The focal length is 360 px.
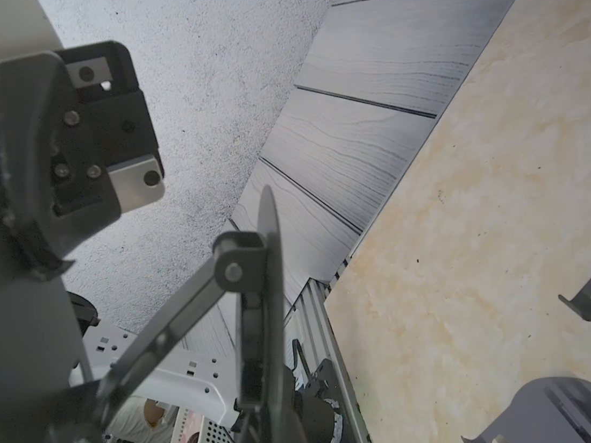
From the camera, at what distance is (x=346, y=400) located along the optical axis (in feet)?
1.483

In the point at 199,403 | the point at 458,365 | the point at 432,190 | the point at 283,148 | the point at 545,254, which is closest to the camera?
the point at 545,254

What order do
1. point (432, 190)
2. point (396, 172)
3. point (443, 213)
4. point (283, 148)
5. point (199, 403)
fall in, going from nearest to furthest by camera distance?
point (199, 403) < point (443, 213) < point (432, 190) < point (396, 172) < point (283, 148)

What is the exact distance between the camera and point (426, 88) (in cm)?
60.8

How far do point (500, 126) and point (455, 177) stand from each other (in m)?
0.069

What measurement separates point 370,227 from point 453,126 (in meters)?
0.180

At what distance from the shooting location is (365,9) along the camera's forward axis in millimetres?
575

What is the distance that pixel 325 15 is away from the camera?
23.04 inches

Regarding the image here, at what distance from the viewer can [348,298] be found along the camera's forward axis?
552 millimetres

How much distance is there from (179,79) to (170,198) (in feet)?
0.655

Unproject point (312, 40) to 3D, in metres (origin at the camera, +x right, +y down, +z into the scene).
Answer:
(0.027, -0.279, 0.596)

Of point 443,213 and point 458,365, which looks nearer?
point 458,365

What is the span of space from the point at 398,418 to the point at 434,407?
0.164 ft

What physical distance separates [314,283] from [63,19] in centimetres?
57.8

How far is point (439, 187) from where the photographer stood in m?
0.466

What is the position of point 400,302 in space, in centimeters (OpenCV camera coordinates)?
(12.5, 9.1, 44.8)

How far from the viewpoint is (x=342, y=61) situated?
23.60 inches

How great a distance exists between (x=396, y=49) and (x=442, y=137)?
18.3 centimetres

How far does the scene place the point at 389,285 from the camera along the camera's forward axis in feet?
1.579

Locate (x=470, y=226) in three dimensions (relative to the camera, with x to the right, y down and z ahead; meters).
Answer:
(0.186, 0.005, 0.400)

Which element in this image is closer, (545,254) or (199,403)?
(545,254)

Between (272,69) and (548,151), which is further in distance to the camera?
(272,69)

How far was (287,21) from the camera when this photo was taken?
584mm
